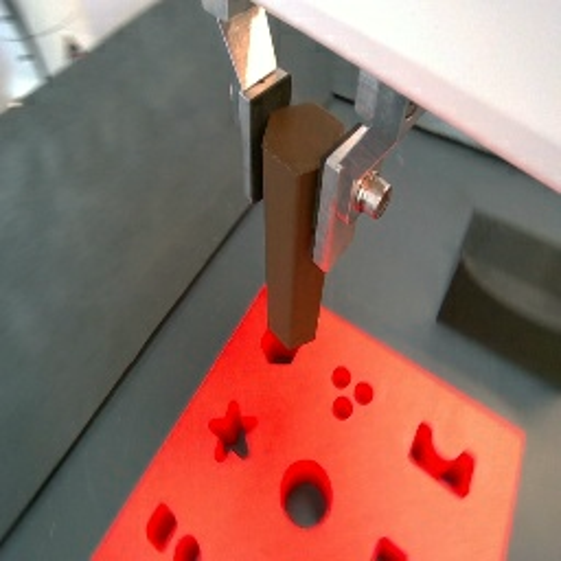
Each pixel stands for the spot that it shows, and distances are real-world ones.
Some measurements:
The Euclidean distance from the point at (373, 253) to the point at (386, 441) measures 19.2 centimeters.
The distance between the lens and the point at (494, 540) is 22.3 centimeters.
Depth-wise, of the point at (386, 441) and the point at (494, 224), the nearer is the point at (386, 441).
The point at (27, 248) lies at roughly 30.2 centimeters from the camera.
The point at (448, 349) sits 34.2 centimeters from the camera.
